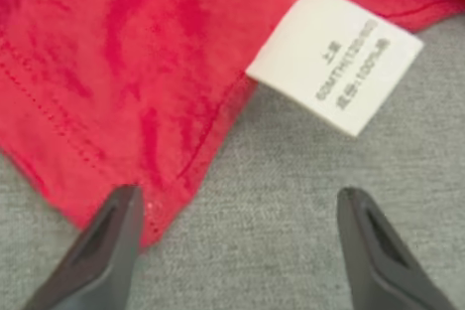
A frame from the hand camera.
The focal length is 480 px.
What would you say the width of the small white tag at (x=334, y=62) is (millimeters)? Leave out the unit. 30
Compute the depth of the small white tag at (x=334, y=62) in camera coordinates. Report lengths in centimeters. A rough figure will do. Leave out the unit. 10
